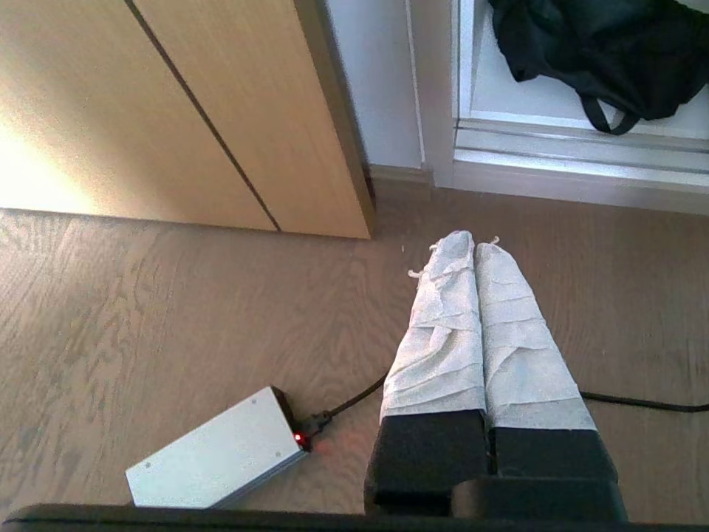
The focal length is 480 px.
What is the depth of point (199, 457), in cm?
63.2
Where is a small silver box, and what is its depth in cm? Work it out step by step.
Location: (241, 448)
Opposite edges: (196, 428), (235, 496)
Apparent size = sqrt((235 - 196)^2 + (496 - 428)^2) = 78 px
True size: about 10.7 cm
Depth = focal length * true size / apparent size = 480 * 10.7 / 78 = 65.8 cm
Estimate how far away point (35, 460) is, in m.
0.70
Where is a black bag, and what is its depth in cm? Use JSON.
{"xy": [634, 50], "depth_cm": 76.5}
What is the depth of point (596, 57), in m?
0.77
